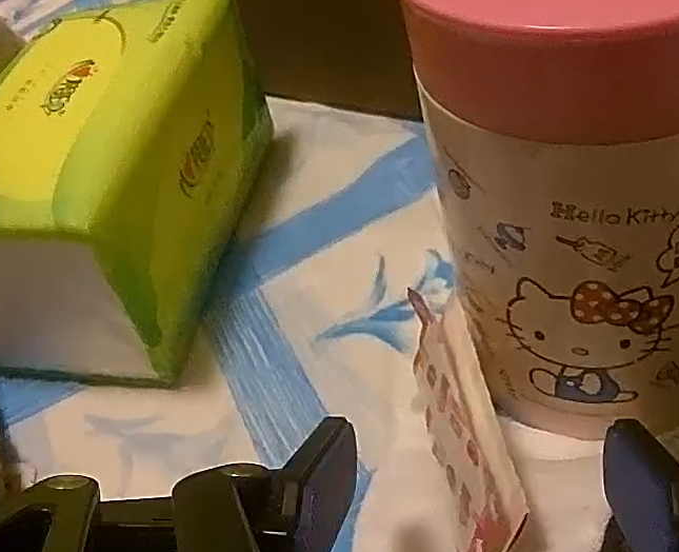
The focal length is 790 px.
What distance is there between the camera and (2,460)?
256 mm

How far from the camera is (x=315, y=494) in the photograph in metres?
0.117

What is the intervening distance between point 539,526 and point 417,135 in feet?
0.645

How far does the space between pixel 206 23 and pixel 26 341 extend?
0.435 ft

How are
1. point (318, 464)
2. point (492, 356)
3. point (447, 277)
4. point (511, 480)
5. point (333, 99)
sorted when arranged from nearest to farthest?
1. point (318, 464)
2. point (511, 480)
3. point (492, 356)
4. point (447, 277)
5. point (333, 99)

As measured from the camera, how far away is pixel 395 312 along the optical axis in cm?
26.5

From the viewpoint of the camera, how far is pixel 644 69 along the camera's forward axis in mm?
126

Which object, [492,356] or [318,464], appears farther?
[492,356]

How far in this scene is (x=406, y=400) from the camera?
0.240 metres

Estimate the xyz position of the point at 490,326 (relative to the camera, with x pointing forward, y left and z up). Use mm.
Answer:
(203, -39, -13)

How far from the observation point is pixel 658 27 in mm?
118

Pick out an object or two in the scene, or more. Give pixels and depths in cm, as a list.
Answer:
- green tissue pack (102, 172): 22.9 cm
- Hello Kitty cup (591, 194): 15.0 cm
- red-and-white patterned card (471, 447): 17.7 cm

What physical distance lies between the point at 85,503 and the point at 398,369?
16.2 cm

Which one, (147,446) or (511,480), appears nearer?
(511,480)

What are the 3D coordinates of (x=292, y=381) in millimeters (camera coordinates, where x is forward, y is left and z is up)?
(257, 16, -34)

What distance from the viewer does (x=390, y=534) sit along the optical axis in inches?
7.89

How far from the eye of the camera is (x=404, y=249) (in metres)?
0.283

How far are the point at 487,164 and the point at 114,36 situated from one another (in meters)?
0.181
